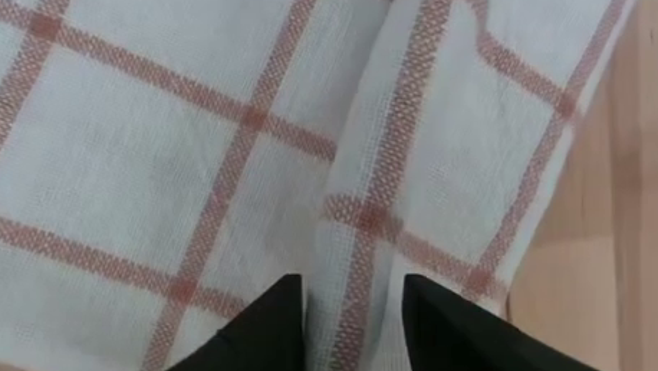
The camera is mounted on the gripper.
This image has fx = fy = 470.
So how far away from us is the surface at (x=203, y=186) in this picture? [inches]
5.5 in
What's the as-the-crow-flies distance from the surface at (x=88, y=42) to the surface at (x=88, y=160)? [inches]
1.3 in
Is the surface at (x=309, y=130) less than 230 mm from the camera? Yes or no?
Yes
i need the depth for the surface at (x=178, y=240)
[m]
0.136 m
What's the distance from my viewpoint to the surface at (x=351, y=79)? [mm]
147 mm
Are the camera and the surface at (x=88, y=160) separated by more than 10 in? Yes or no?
No
